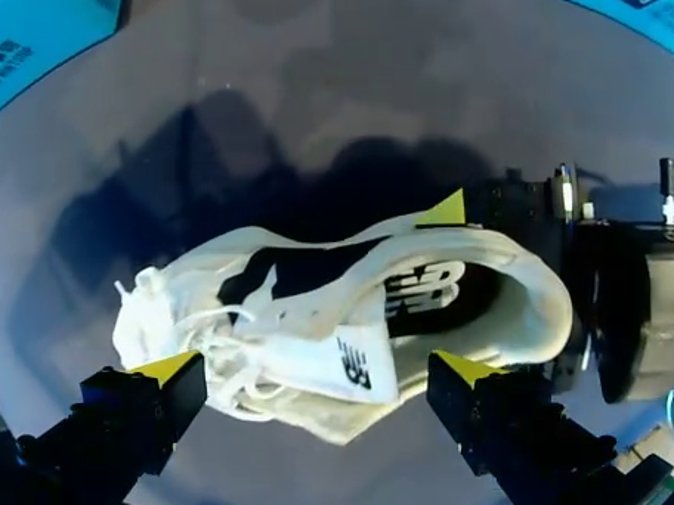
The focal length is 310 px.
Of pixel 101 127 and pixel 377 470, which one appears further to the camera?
pixel 377 470

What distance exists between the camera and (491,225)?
0.15 metres

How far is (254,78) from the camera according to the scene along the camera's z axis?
0.646 feet

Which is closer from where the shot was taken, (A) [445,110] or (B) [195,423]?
(A) [445,110]

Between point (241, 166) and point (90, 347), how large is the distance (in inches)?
10.09

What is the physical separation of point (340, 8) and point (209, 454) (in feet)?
1.43

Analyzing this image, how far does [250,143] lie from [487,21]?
0.22m

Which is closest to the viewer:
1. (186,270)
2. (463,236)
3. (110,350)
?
(463,236)

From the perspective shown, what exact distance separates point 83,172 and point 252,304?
0.22m

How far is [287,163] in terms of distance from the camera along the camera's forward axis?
209mm

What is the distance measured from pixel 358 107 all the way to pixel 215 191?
0.393 ft

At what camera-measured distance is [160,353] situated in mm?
162

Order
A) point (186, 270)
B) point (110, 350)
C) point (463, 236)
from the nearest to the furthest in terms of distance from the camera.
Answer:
point (463, 236) < point (186, 270) < point (110, 350)

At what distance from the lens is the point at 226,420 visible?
0.25m

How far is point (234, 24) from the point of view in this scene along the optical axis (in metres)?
0.19

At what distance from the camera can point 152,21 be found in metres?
0.18

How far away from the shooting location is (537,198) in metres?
0.14

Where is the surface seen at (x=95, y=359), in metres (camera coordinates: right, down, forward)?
(-0.257, 0.120, 0.248)

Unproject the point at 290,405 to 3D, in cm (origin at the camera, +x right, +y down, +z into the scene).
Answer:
(-2.1, 7.3, 13.4)

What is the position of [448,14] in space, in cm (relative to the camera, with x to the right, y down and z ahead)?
(9.3, -18.7, 18.3)

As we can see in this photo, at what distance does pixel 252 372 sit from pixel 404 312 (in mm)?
99

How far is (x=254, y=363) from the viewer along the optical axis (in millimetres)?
138

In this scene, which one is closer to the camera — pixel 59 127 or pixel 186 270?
pixel 186 270
